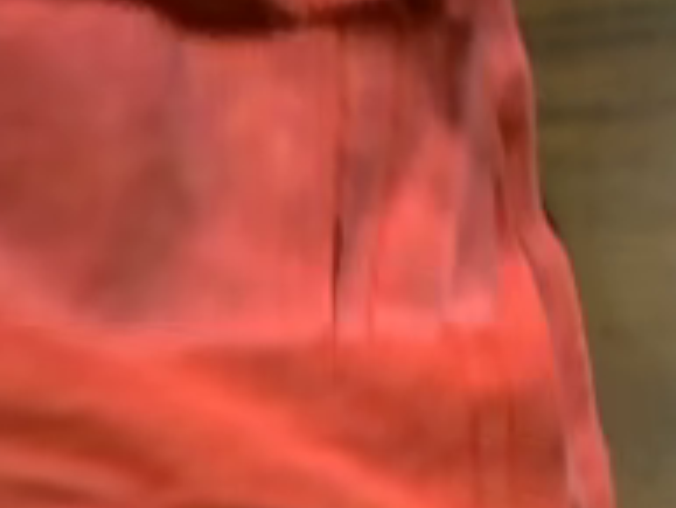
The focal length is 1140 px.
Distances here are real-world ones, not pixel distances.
Can you estimate how far pixel (558, 120) is from pixel (670, 282)? Tell me briefly.
About 2.9 centimetres.
Which is nearer to the camera, would you say: pixel (376, 261) or pixel (555, 334)? Tell me briefly.
pixel (376, 261)
I wonder if pixel (670, 282) is further away from the camera than pixel (190, 373). (yes/no)
No.
Quick sanity check: pixel (499, 299) more than 20 centimetres out from the camera? (yes/no)
No.
Which sits in front relative to the camera, pixel (558, 120) or pixel (215, 474)? Answer in a sentence.
Pixel (558, 120) is nearer.
